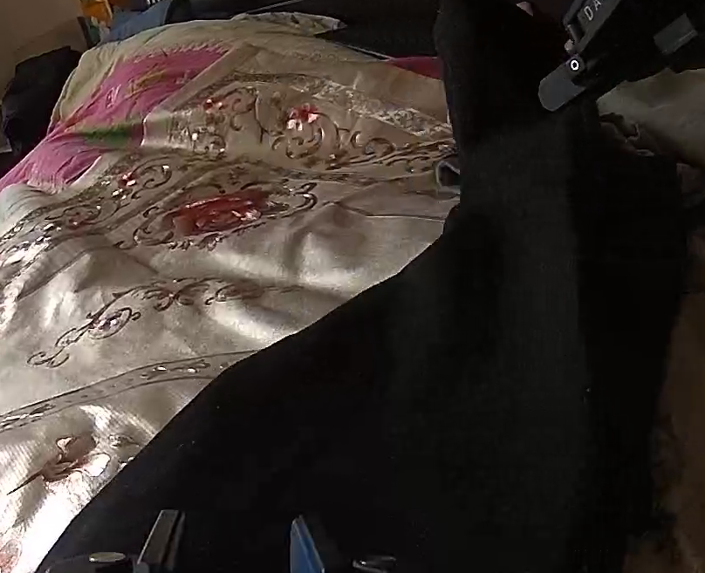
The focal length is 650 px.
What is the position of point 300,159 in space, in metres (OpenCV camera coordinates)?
(-0.052, -0.135, 0.679)

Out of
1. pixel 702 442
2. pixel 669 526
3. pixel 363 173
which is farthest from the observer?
pixel 363 173

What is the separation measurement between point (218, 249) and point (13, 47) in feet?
6.022

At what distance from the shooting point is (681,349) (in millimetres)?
278

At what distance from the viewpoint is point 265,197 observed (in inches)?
24.31

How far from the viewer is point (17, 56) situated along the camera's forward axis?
6.135ft

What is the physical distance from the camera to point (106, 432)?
0.320m

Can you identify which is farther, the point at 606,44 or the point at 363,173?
the point at 363,173

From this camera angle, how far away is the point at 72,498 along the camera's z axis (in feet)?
0.901

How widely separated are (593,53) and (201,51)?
72.6 cm

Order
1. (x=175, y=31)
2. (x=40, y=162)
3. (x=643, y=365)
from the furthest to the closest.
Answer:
(x=175, y=31) → (x=40, y=162) → (x=643, y=365)

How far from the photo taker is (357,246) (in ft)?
1.538

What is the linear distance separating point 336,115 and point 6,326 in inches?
15.58

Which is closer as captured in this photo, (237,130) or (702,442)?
(702,442)

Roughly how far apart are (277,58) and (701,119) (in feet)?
1.777

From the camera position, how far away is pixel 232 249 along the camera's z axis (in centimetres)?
52.3

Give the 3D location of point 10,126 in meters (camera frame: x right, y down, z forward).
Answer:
(-0.768, -0.394, 1.329)

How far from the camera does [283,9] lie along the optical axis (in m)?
1.109

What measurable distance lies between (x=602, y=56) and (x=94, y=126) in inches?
30.88

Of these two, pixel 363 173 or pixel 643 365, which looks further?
pixel 363 173

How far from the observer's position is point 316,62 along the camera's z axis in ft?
2.459

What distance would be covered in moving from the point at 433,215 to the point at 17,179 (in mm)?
789

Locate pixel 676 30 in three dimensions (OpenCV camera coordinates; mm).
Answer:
(152, -120, 256)
